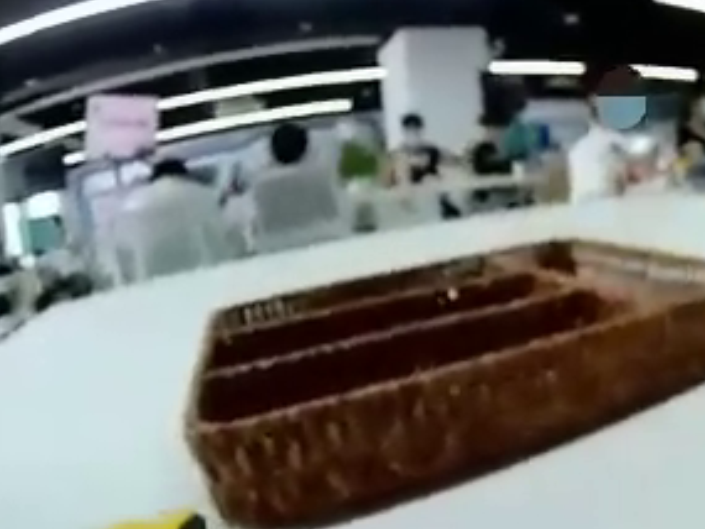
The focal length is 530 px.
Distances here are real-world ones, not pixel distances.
Question: Determine the distance from the spot at pixel (399, 90) to the spot at pixel (70, 263).
Answer: 3.05 m

Question: Which has more distance from the camera: the spot at pixel (347, 258) or the spot at pixel (347, 211)?
Answer: The spot at pixel (347, 211)

Question: Work out how far the spot at pixel (65, 216) is from the spot at pixel (157, 485).
Answer: 4.17 m

Question: is the spot at pixel (429, 243) nearer to camera compared to the spot at pixel (399, 90)
(Y/N)
Answer: Y

Question: Next: the spot at pixel (157, 485) or the spot at pixel (65, 216), which is closer to the camera?
Answer: The spot at pixel (157, 485)

